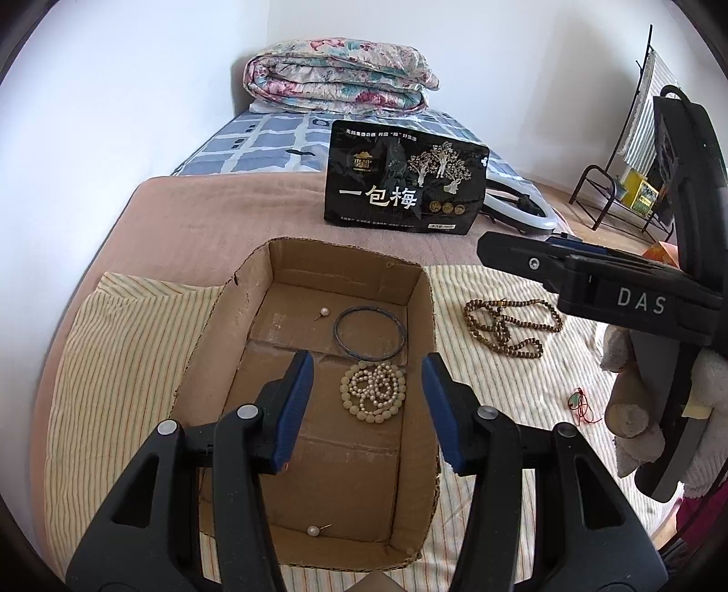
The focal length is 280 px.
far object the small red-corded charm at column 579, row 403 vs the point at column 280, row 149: The point at column 280, row 149
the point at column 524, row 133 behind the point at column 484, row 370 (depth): 118cm
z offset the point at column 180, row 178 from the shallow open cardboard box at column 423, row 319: 19cm
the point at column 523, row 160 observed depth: 161cm
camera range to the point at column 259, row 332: 26cm
